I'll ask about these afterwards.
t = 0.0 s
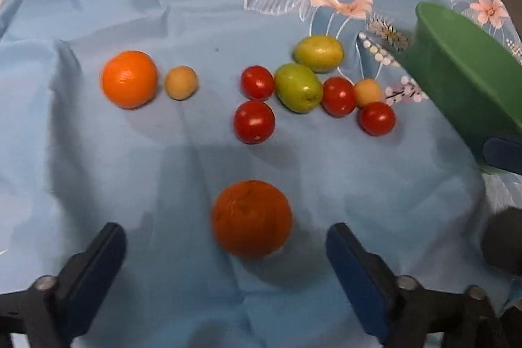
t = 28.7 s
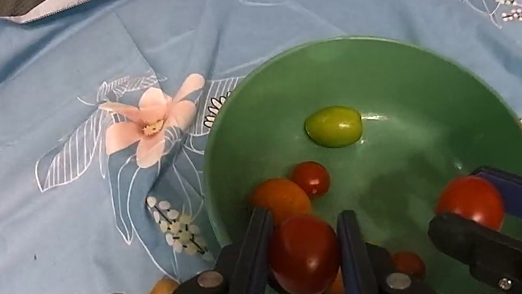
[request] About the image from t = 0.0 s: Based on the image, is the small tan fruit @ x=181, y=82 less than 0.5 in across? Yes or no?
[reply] No.
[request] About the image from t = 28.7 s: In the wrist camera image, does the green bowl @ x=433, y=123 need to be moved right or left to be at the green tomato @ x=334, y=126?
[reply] left
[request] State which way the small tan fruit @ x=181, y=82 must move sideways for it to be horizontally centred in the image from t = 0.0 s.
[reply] right
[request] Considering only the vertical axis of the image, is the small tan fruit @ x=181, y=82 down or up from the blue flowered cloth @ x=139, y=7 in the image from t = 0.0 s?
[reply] down
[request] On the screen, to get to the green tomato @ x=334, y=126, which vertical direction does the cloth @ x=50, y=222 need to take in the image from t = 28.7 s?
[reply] up
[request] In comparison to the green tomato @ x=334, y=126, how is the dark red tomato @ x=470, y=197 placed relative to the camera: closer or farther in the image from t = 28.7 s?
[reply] closer
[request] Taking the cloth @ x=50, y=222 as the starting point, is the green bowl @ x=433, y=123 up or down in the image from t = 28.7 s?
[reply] up
